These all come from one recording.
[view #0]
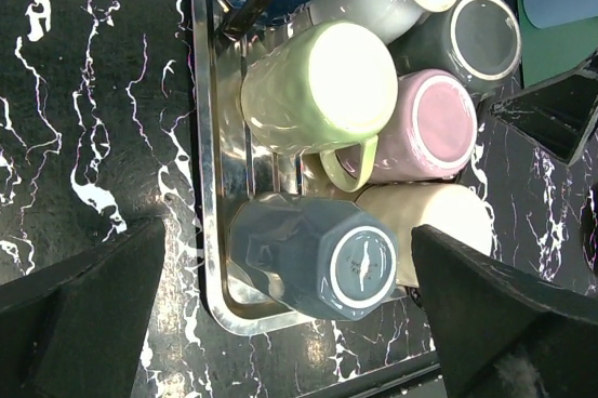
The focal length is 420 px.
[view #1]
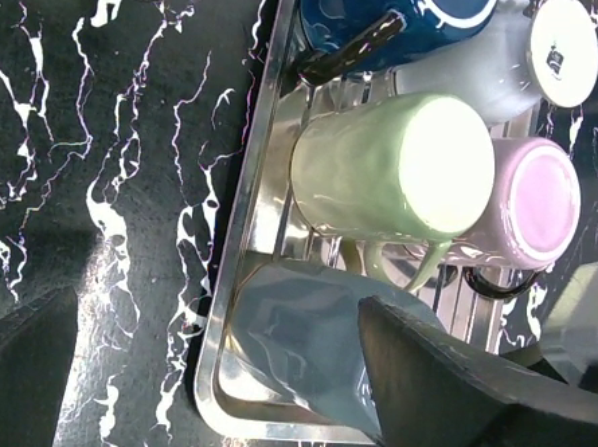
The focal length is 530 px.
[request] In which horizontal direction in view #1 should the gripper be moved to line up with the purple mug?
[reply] right
